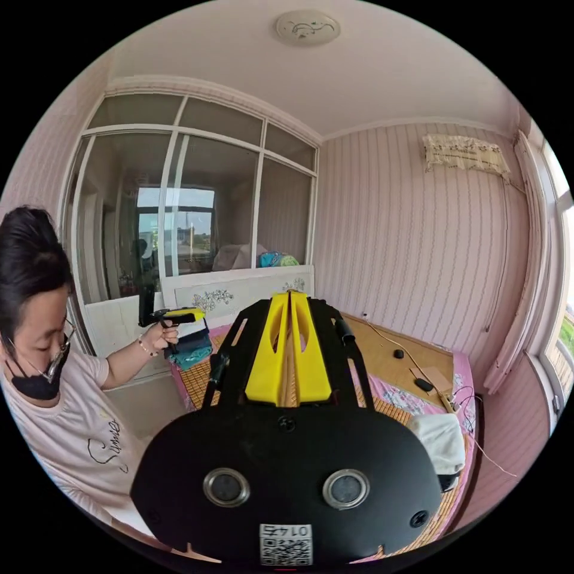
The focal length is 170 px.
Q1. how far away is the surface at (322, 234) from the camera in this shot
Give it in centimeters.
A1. 217.1

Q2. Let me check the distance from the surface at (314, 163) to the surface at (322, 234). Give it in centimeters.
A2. 114.1

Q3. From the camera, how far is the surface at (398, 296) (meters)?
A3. 1.606

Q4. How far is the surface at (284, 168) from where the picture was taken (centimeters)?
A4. 188.2

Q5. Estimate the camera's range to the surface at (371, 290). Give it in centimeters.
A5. 181.9

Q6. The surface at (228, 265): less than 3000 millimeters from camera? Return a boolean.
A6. true

